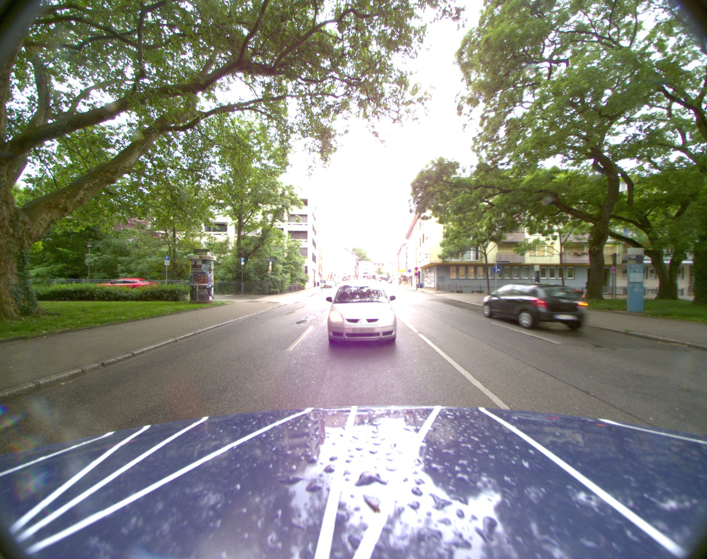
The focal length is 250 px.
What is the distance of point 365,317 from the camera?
5.66 metres

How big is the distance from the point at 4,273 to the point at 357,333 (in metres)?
9.85

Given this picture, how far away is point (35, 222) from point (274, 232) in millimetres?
18184

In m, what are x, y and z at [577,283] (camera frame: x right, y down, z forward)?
(31.44, 0.19, 35.12)

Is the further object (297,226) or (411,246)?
(411,246)

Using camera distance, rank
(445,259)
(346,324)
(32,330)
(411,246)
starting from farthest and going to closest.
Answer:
(411,246) > (445,259) > (32,330) > (346,324)

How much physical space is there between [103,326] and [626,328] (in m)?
17.2

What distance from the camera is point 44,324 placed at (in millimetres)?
7235

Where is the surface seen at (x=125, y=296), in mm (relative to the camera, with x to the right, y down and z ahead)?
(-14946, 951, 16144)

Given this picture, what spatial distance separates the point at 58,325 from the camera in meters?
7.23

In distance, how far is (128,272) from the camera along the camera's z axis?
2589 cm

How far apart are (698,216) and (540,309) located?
34.1ft

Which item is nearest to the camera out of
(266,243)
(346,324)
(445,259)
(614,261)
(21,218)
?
(346,324)

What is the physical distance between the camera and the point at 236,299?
65.5ft

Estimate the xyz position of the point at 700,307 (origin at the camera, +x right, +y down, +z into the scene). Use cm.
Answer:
(1603, 116, 1151)

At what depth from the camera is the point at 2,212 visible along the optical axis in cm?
685

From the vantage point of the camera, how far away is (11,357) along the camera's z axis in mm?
5198

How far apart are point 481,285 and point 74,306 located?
39.0 meters

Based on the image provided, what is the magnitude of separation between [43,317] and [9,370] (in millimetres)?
4601

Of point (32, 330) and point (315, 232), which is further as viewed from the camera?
point (315, 232)

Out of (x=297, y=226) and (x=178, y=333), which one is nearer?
(x=178, y=333)

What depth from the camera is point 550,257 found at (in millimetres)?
33964

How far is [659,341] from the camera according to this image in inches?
268
